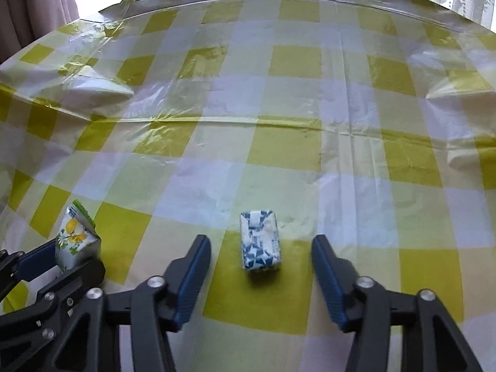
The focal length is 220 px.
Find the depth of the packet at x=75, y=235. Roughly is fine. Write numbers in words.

Four inches

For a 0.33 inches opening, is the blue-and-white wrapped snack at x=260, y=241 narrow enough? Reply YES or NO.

NO

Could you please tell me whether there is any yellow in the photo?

Yes, there is yellow in the photo.

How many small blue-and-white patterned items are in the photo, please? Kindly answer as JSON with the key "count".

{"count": 1}

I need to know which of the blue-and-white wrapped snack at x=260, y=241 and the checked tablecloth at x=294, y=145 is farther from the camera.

The checked tablecloth

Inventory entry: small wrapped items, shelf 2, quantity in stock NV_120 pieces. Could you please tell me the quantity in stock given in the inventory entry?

The quantity in stock is NV_120 pieces.

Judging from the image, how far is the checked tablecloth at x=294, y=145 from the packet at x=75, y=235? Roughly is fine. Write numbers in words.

Seven inches

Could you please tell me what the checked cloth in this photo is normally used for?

It is normally used to cover and protect a table.

